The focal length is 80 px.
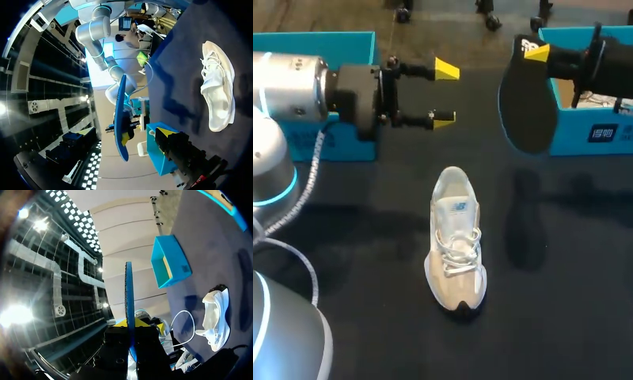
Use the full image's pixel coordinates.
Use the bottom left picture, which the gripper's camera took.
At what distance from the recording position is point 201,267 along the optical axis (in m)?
0.298

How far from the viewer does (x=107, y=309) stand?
6663mm

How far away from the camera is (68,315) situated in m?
3.466

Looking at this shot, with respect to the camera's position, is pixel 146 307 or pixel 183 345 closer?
pixel 183 345

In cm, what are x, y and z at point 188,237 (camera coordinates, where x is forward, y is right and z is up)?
(31.1, 30.4, 26.9)

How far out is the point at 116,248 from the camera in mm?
2146

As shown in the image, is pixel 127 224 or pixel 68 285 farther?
pixel 68 285

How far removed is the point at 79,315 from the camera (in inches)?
168.68

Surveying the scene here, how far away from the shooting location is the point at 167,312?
1964 mm

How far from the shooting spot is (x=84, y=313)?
15.558 ft

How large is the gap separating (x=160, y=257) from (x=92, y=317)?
6.303 m

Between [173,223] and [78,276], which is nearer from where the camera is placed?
[173,223]

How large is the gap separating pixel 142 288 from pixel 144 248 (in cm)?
111.6

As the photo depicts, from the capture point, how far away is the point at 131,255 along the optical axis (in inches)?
82.31

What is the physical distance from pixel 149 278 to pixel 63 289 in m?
4.548

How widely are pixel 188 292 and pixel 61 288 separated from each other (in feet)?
16.979

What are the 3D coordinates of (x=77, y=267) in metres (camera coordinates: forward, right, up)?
(4.663, -3.661, 1.321)
